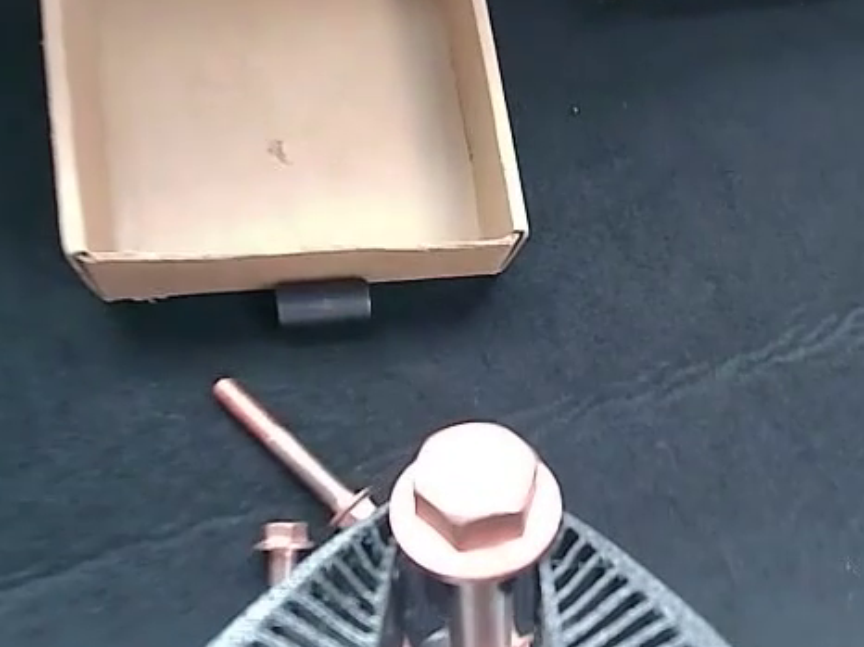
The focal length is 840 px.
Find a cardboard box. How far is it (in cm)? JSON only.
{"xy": [269, 125], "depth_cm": 32.3}
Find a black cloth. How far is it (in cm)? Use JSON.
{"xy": [816, 334], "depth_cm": 37.1}
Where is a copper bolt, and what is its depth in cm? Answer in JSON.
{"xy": [343, 505], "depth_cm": 29.3}
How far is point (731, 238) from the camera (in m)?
0.372
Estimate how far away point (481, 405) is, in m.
0.323
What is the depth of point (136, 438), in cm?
28.6
